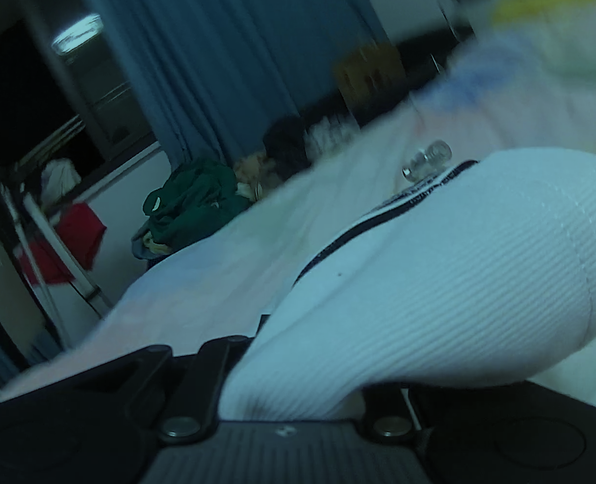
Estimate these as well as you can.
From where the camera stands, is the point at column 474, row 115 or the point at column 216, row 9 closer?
point at column 474, row 115
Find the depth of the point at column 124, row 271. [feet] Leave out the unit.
5.3
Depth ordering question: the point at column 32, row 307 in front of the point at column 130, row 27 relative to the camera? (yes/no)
yes
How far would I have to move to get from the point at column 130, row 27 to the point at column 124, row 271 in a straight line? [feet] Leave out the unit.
3.8
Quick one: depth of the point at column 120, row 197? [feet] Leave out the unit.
5.2
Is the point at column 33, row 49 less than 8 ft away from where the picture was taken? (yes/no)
yes
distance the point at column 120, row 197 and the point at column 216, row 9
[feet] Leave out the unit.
3.3
